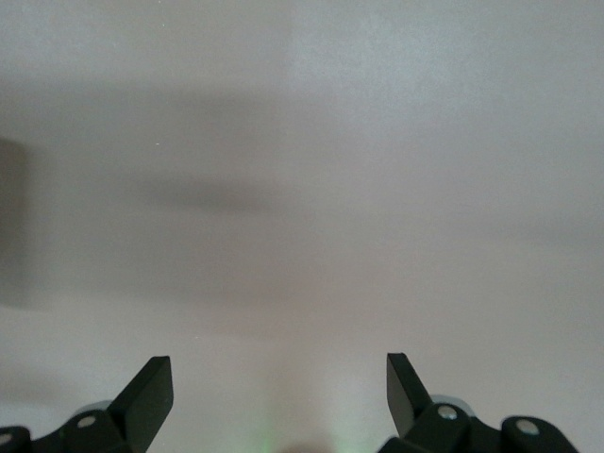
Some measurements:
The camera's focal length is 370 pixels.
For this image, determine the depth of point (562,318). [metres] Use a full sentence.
From the lens, point (562,318) is about 0.534 metres away.
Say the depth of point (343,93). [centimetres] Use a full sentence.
The z-distance from the camera to point (343,93) is 41.7 centimetres.
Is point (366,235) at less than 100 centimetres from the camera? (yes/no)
yes
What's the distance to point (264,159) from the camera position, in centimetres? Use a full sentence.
Point (264,159) sits 44.6 centimetres from the camera.
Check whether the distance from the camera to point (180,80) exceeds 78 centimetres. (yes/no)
no
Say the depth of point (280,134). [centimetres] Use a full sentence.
Measured from the camera, point (280,134) is 43.4 centimetres away.
